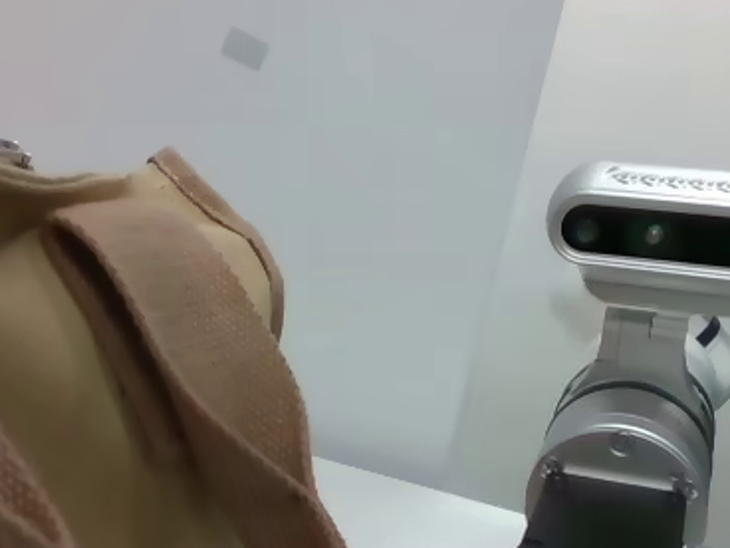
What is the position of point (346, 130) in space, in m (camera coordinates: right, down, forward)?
(-0.013, -0.099, 0.840)

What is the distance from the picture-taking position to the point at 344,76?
0.835 meters

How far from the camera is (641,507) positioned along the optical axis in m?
0.328

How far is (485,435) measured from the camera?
138.4 cm

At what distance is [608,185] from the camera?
36.3 centimetres

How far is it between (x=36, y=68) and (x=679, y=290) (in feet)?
1.971

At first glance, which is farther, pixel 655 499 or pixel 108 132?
pixel 108 132

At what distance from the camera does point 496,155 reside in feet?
2.746

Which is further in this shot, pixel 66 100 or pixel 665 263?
pixel 66 100

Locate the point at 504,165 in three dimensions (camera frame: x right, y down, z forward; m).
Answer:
(0.095, -0.073, 0.838)

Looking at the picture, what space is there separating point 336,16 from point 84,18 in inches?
6.88

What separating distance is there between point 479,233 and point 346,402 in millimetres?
151

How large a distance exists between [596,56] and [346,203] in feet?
2.641

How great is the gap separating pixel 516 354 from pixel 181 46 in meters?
0.655

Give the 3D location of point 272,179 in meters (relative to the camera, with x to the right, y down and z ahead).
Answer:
(-0.065, -0.066, 0.849)

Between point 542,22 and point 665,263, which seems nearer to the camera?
point 665,263

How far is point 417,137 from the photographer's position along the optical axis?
33.00 inches

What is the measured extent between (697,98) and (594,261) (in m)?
1.250

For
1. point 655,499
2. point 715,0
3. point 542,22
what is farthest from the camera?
point 715,0

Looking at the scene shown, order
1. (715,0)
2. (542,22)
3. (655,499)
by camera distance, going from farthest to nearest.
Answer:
(715,0) → (542,22) → (655,499)

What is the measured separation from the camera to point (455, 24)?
82.4cm

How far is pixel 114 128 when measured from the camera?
0.853 meters

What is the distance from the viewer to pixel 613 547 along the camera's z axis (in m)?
0.330
